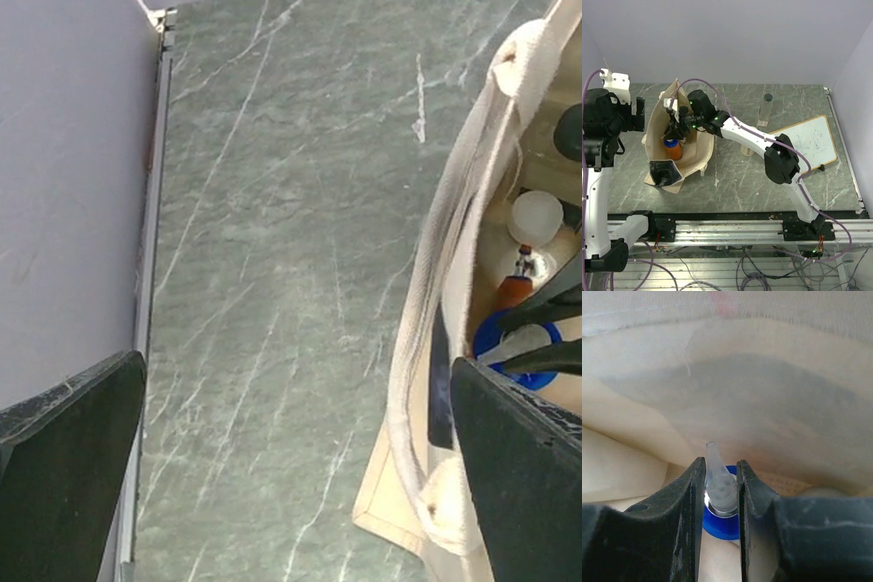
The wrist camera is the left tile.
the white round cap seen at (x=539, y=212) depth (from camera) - 34 centimeters
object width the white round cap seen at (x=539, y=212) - 3 centimeters
